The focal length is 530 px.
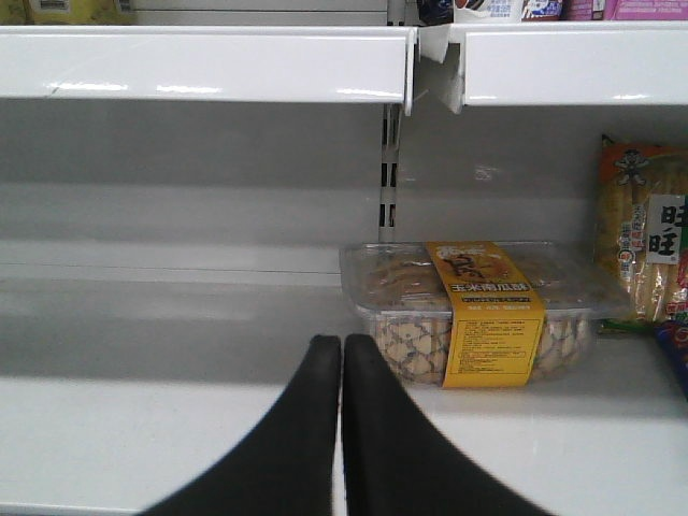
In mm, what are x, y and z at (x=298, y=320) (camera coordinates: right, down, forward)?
(-50, 91, 590)

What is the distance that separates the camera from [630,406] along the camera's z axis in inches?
17.41

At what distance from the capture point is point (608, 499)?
0.350 m

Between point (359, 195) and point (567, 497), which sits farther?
point (359, 195)

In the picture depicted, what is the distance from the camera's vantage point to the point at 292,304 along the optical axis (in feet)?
2.046

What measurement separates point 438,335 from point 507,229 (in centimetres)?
24.0

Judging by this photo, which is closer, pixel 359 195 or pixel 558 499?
pixel 558 499

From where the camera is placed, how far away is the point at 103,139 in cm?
62.2

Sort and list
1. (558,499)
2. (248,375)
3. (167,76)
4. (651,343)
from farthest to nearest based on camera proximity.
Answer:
(651,343), (248,375), (558,499), (167,76)

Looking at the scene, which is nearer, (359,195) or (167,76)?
(167,76)

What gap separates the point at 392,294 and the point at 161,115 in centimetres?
34.4

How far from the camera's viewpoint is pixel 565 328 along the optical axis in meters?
0.441

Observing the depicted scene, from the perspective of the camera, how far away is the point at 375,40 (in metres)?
0.232

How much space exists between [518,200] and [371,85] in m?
0.428

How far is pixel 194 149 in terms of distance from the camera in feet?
2.036

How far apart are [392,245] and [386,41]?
0.340 metres

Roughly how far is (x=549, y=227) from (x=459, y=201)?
11.0cm

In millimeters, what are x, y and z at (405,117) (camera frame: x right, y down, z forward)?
(68, -134, 589)

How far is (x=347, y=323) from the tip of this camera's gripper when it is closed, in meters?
0.468

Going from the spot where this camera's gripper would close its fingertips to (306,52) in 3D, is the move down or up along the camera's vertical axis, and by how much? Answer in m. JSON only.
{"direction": "up", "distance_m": 0.112}

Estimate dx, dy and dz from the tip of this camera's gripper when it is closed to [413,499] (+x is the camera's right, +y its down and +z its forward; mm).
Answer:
(8, 0, -59)

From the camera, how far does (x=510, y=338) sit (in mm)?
436

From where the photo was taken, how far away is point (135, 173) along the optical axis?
2.086 ft

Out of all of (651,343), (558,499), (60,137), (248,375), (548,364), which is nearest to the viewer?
(558,499)

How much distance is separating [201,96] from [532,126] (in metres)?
0.443

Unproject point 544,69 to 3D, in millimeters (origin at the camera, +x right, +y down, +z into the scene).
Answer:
(77, -65, 207)

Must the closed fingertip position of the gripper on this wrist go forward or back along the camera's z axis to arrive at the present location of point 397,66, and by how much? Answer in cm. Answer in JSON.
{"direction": "forward", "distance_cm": 11.2}
